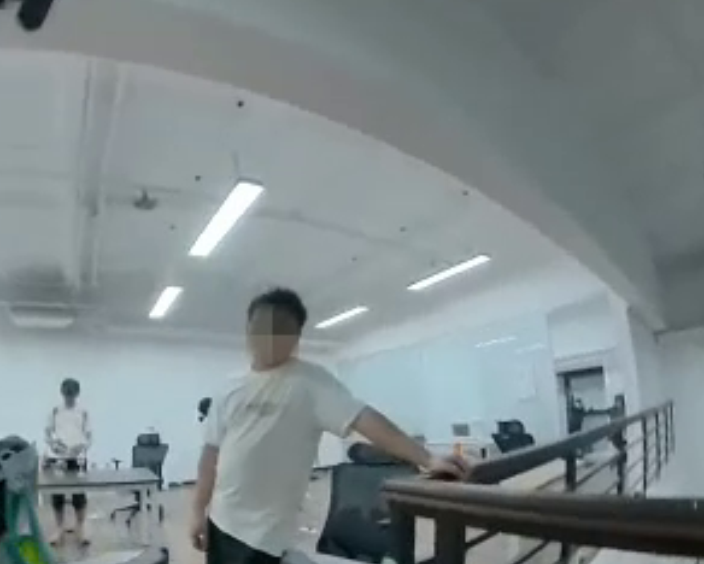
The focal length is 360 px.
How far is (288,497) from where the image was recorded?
104.8 cm

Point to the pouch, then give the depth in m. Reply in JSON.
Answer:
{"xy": [15, 521], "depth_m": 0.121}

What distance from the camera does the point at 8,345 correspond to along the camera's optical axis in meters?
3.580

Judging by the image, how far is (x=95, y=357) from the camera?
14.206 feet

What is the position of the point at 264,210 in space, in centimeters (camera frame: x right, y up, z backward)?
(-97.4, 84.4, -418.5)

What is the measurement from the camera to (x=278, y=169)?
365.0 centimetres

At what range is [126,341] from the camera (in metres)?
4.692

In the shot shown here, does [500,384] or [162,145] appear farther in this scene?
[500,384]

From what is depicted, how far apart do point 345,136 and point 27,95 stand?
103.41 inches

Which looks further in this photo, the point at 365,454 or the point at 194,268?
the point at 194,268

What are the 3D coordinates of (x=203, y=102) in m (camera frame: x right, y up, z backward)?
(-1.066, 1.482, -2.691)

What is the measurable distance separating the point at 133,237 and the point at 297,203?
6.715 ft

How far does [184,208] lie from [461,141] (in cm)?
319.1

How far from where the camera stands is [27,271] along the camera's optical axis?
3726 millimetres

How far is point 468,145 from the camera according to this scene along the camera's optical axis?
154.2 centimetres

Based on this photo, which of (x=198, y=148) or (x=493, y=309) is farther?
(x=493, y=309)

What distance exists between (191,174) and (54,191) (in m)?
1.384

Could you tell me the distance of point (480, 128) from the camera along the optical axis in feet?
5.171
